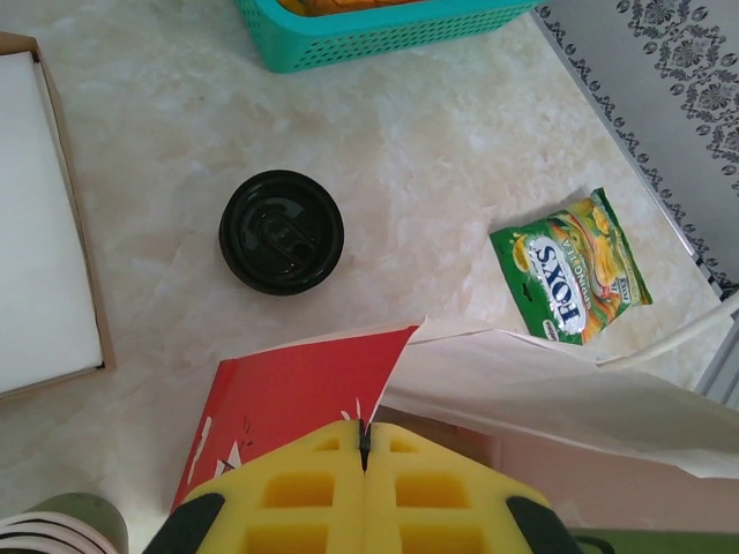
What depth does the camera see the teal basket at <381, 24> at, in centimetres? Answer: 31.5 centimetres, roughly.
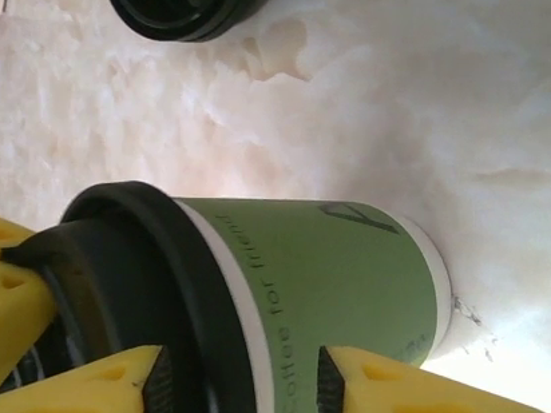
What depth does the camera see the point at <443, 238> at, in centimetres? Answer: 18.4 centimetres, roughly.
